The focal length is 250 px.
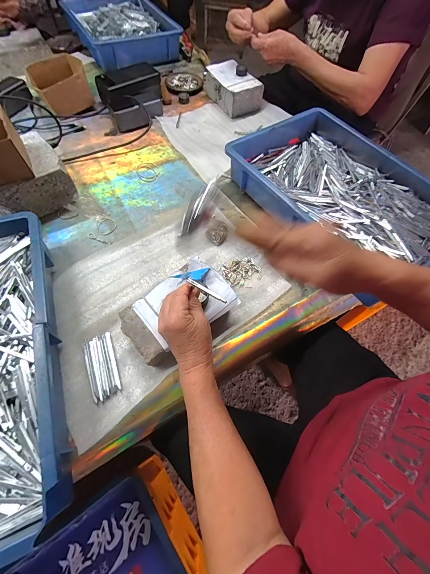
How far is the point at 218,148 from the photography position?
60.9 cm

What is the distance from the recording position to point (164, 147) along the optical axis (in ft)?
2.033

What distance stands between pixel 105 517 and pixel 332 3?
1.305 m

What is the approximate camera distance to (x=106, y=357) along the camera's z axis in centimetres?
37.4

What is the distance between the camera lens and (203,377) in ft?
0.994

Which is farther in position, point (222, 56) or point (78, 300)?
point (222, 56)

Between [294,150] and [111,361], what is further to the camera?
[294,150]

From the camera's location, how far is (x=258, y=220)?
52.1 centimetres

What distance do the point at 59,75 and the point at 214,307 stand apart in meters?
0.780

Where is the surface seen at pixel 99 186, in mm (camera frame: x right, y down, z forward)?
(-246, -214, 539)

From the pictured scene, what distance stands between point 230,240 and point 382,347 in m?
0.796

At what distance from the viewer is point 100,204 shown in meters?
0.516

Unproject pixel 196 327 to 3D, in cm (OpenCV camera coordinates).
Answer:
(-2.3, 5.0, 31.2)

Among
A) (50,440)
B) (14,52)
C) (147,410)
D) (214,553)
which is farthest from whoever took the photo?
(14,52)

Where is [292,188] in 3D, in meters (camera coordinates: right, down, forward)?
(0.161, -0.205, 0.526)

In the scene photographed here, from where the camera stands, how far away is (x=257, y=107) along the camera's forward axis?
0.699m

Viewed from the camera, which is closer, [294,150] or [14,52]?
[294,150]

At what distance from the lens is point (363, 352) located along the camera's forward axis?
0.470 m

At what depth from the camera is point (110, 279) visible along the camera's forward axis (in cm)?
42.4

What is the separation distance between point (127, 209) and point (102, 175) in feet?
0.382

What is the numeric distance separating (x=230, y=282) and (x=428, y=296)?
10.89 inches

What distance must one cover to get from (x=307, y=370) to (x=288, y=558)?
316 millimetres

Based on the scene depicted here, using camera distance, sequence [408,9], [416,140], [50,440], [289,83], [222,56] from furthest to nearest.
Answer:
[222,56]
[416,140]
[289,83]
[408,9]
[50,440]
